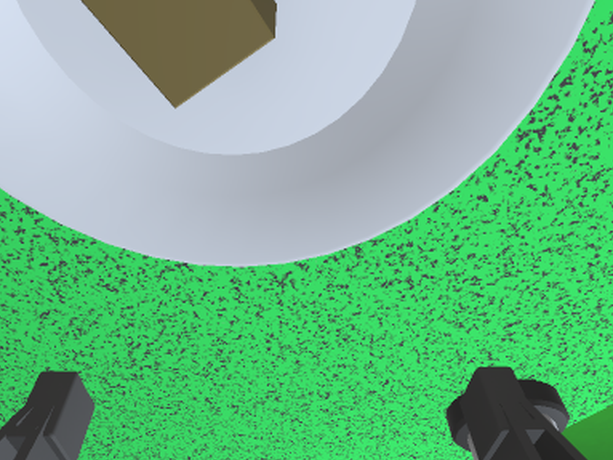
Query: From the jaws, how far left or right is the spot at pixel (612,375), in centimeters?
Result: It's 25.0cm right.
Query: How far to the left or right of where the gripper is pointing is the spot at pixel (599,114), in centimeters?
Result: Estimate: 14.2cm right.
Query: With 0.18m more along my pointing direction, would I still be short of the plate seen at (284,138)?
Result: No.
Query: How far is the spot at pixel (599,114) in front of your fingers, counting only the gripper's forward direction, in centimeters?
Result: It's 12.0cm.
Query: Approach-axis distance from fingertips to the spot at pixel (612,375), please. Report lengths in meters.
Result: Close to 0.125m.
